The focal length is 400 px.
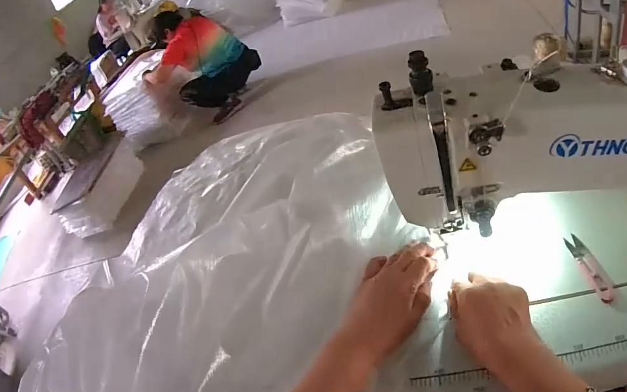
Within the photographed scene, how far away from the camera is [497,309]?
1.082ft

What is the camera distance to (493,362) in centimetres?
31.6

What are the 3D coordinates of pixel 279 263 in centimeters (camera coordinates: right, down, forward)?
(-4.0, 7.5, 44.7)

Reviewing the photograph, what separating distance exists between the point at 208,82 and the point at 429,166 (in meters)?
2.23

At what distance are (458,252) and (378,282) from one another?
0.367ft

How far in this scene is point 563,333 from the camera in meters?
0.33

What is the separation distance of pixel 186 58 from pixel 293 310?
2293 mm

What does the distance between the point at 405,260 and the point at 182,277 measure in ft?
0.79

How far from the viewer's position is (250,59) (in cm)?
233.6

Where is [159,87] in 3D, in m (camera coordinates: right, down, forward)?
(-0.991, -0.674, 2.275)

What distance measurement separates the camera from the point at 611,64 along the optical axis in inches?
9.77

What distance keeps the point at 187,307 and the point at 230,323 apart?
56 mm

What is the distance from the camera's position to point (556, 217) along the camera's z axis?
0.42m

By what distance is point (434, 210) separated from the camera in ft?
1.17

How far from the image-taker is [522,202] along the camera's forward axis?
0.46m

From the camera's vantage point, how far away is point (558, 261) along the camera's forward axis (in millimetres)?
378

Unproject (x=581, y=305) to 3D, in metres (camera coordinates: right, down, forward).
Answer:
(0.278, 0.113, 0.334)
